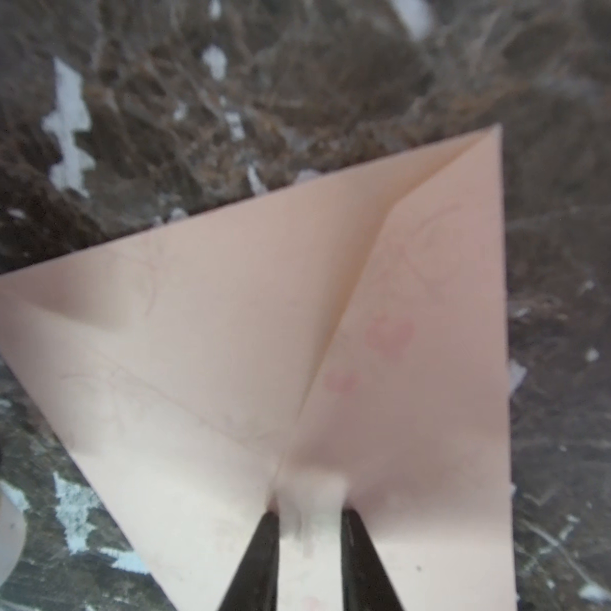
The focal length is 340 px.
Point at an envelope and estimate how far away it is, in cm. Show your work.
Location: (258, 357)
Edges: (21, 382), (506, 368)
Apparent size = √((506 − 21)² + (382 − 368)²) = 485 px
Real size ≈ 11.5 cm
Depth = focal length × real size / apparent size = 340 × 11.5 / 485 = 8.1 cm
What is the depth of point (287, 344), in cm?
7.3
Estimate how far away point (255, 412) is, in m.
0.081
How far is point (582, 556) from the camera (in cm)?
9.2
